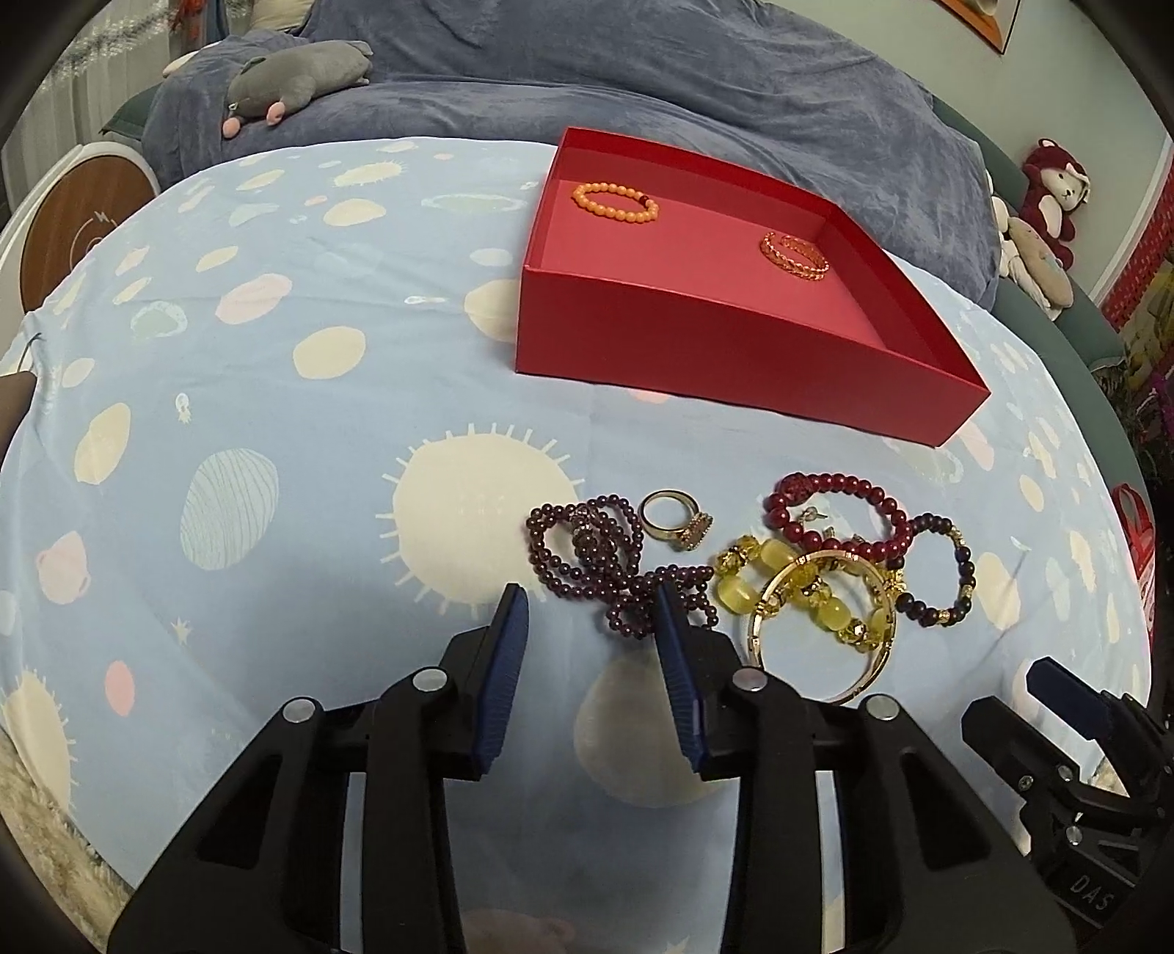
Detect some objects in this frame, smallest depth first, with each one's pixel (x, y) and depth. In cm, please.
1. gold ring: [878, 658]; 13.1 cm
2. yellow beaded bracelet: [877, 636]; 13.4 cm
3. yellow beaded bracelet: [806, 589]; 13.5 cm
4. black beaded bracelet: [607, 534]; 13.8 cm
5. gold ring: [687, 536]; 14.2 cm
6. black beaded bracelet: [917, 610]; 14.3 cm
7. red box: [686, 301]; 14.4 cm
8. red beaded bracelet: [794, 489]; 16.3 cm
9. gold bangle: [819, 267]; 30.2 cm

